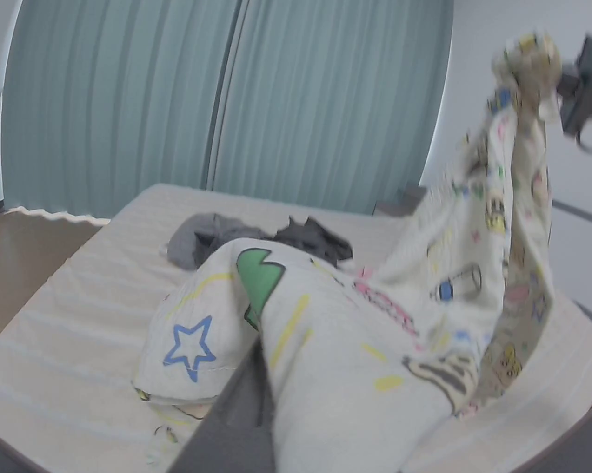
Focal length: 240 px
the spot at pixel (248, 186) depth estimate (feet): 5.1
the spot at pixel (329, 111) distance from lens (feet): 4.9
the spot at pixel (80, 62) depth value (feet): 2.9
